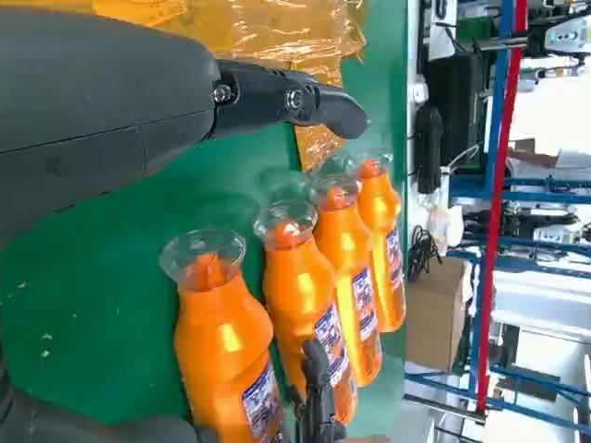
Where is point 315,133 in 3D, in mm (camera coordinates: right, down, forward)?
(21, -98, 444)

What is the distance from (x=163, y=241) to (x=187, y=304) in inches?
1.86

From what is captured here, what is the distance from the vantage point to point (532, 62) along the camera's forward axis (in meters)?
3.073

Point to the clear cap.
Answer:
(203, 254)

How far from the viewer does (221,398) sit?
28.4 centimetres

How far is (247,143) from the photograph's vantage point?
1.145 ft

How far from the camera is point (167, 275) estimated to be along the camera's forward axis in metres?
0.279

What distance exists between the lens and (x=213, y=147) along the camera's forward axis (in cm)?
31.0

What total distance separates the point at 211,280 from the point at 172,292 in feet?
0.128

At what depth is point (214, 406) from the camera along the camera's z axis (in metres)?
0.287

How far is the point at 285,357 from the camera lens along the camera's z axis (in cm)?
40.4

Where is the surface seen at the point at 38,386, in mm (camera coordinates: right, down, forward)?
(-140, 90, 203)

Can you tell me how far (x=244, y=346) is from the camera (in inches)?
11.09
